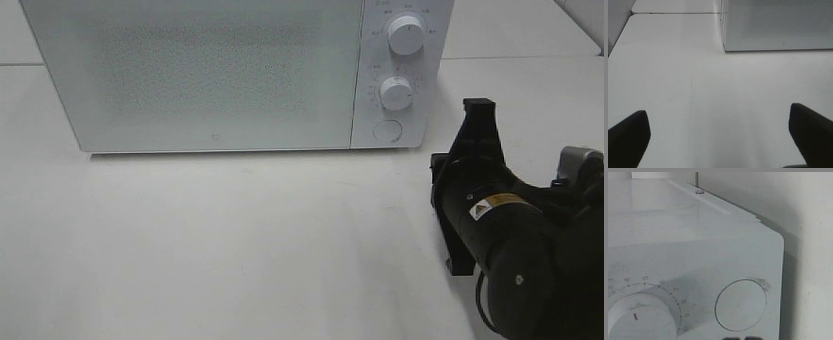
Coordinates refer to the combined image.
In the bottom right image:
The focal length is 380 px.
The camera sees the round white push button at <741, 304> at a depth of 23 centimeters.
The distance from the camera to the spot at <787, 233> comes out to 27 centimeters.
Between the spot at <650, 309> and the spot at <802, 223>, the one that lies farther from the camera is the spot at <802, 223>.
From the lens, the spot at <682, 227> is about 24 centimeters away.
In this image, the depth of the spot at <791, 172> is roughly 26 centimeters.
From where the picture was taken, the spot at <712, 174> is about 42 centimeters away.
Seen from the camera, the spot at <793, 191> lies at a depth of 25 centimeters.
